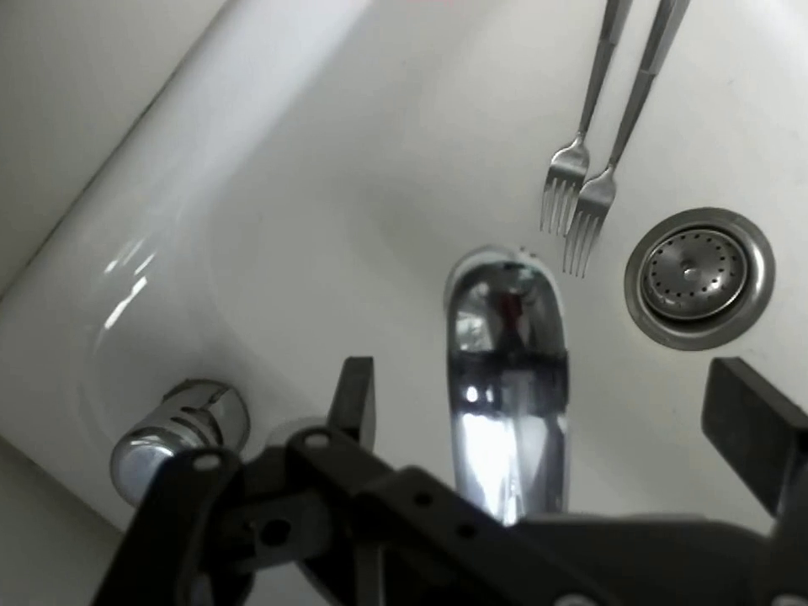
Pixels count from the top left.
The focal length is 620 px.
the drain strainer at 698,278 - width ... 8.1 centimeters.
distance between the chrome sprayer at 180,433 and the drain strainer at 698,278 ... 39.7 centimeters.
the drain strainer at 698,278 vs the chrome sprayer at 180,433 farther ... The drain strainer.
